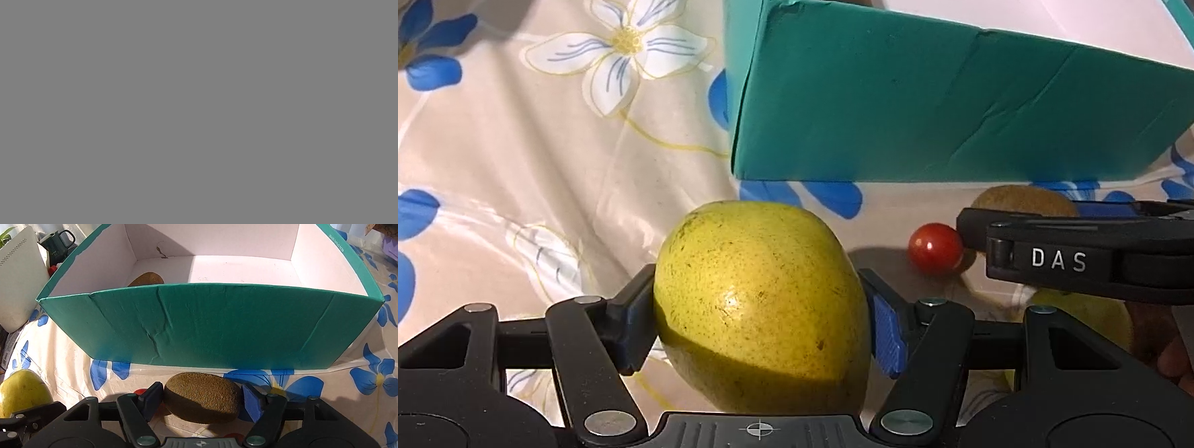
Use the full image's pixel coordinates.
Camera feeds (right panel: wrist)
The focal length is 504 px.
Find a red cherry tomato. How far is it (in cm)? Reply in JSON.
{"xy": [937, 247], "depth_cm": 21.6}
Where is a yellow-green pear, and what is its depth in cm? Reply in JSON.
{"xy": [757, 304], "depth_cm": 9.9}
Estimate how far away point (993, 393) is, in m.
0.192
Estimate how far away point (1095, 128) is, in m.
0.219
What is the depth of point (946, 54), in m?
0.171
